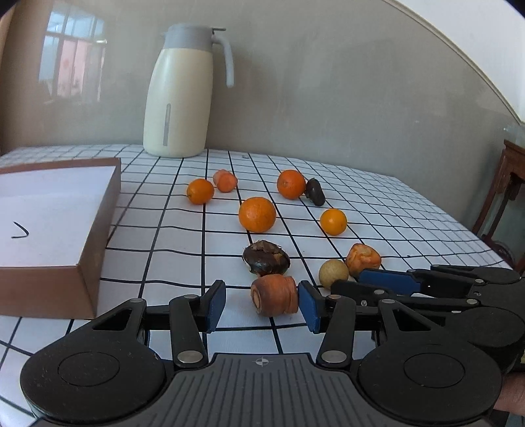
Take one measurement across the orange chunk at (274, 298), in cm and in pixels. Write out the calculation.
True size ≈ 2.9 cm
Endpoints: (270, 274), (278, 316)
Size in the image = √((278 − 270)² + (316 − 274)²) = 43 px
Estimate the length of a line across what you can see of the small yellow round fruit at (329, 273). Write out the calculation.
True size ≈ 2.7 cm
Endpoints: (318, 279), (346, 266)
Size in the image = √((346 − 318)² + (279 − 266)²) = 31 px
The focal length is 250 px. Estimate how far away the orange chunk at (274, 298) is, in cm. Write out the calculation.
Depth = focal length × true size / size in the image = 250 × 2.9 / 43 = 16.9 cm
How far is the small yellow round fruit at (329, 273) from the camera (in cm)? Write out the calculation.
Depth = focal length × true size / size in the image = 250 × 2.7 / 31 = 21.8 cm
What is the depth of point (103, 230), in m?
0.19
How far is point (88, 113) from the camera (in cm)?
44.9
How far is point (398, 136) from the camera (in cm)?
64.6
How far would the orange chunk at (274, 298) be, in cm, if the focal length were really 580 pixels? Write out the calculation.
Depth = focal length × true size / size in the image = 580 × 2.9 / 43 = 39.1 cm
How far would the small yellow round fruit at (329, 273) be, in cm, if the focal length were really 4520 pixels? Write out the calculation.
Depth = focal length × true size / size in the image = 4520 × 2.7 / 31 = 393.7 cm
